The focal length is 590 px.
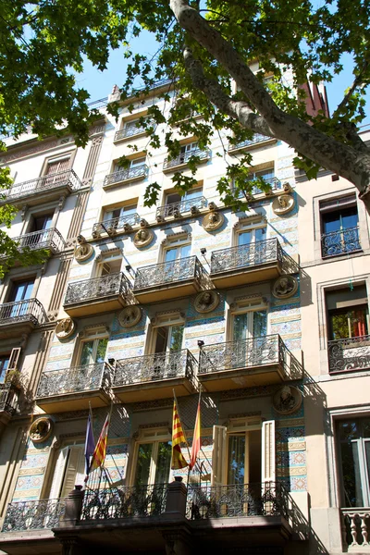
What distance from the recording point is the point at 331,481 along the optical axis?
45.7 feet

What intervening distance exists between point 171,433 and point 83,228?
10.5 m

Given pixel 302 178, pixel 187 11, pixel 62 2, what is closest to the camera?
pixel 187 11

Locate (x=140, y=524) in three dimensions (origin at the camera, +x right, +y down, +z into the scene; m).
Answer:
(-1.04, 5.70, 13.75)

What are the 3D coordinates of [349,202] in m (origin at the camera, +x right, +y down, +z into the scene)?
(5.13, -2.35, 18.58)

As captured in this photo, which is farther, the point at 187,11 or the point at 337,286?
the point at 337,286

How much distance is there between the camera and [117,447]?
17141 mm

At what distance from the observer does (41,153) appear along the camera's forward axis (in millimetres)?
28938

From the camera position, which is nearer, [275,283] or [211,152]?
[275,283]

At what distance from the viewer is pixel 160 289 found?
19359 mm

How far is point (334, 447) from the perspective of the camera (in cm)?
1439

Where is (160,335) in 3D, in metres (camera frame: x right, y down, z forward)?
(-0.80, 1.88, 19.36)

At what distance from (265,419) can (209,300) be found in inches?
181

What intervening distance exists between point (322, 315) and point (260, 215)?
4.84 meters

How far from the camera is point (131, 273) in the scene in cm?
2119

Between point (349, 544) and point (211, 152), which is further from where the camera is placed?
point (211, 152)

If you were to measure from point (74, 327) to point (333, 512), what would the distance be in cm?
1093

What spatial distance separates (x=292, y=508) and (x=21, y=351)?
11.4 meters

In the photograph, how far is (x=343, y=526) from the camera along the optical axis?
13180 mm

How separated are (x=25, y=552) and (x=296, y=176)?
1421 centimetres

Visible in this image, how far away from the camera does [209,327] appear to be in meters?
18.3

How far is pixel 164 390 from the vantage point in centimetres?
1714

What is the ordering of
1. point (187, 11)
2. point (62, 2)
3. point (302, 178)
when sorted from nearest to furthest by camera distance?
point (187, 11), point (62, 2), point (302, 178)
